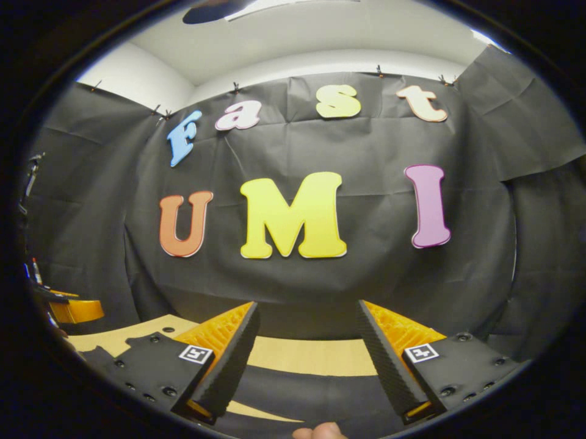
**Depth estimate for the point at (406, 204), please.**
548mm

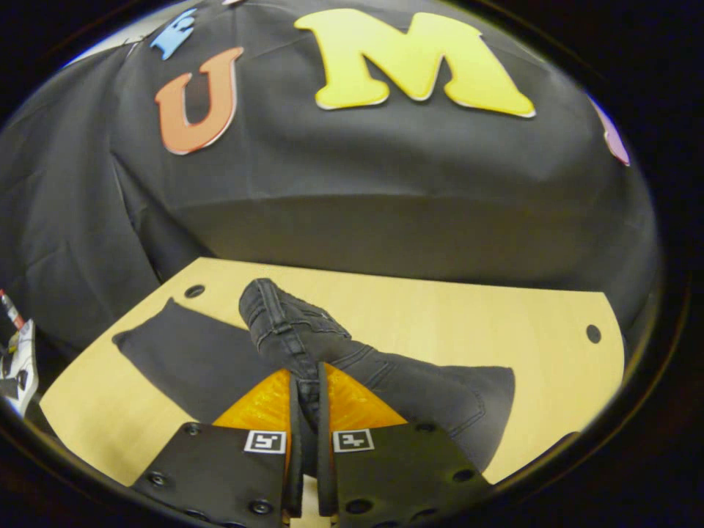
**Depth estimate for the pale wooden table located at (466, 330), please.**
324mm

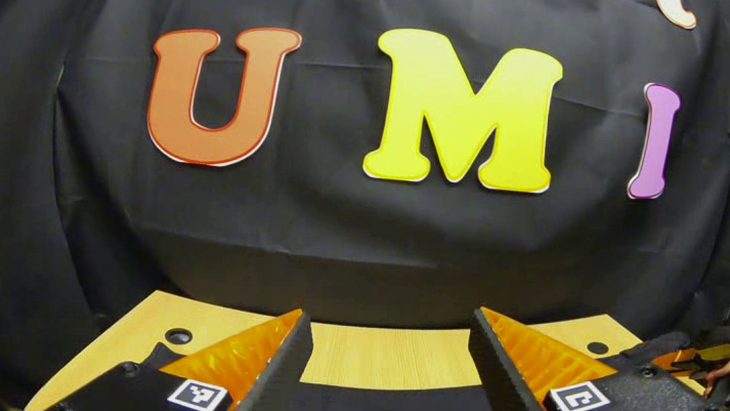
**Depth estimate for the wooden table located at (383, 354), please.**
555mm

